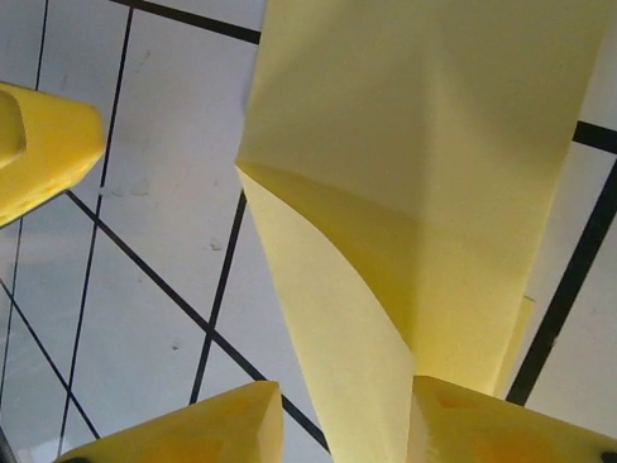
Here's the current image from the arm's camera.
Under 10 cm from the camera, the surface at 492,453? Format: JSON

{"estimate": true}

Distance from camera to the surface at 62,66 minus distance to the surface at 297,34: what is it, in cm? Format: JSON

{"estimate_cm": 12.1}

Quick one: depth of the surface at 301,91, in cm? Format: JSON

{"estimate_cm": 14.4}

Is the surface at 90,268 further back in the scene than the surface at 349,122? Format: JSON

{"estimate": true}

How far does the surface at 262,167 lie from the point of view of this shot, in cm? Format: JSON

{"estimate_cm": 15.7}

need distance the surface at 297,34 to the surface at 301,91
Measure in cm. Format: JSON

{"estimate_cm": 1.7}

